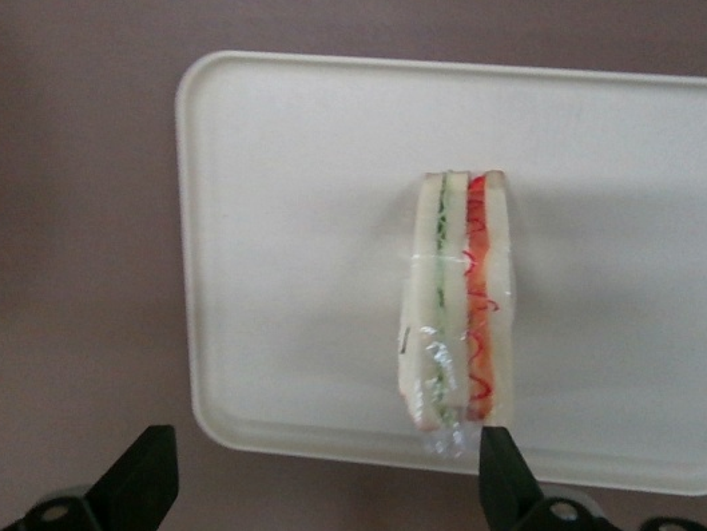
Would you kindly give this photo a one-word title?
Sandwich

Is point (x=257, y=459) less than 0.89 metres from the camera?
yep

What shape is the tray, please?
Rectangular with rounded corners

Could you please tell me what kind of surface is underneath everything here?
A plain brownish surface

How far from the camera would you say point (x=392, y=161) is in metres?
0.309

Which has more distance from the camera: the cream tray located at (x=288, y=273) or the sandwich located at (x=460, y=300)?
cream tray

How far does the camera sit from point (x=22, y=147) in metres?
0.337

